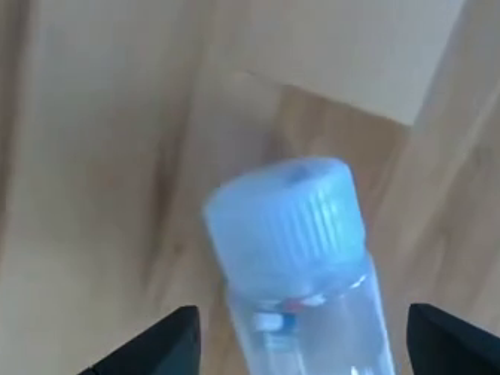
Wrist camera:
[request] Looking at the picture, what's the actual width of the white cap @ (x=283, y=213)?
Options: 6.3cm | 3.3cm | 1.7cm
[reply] 3.3cm
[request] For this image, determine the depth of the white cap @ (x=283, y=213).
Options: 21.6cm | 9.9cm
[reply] 9.9cm
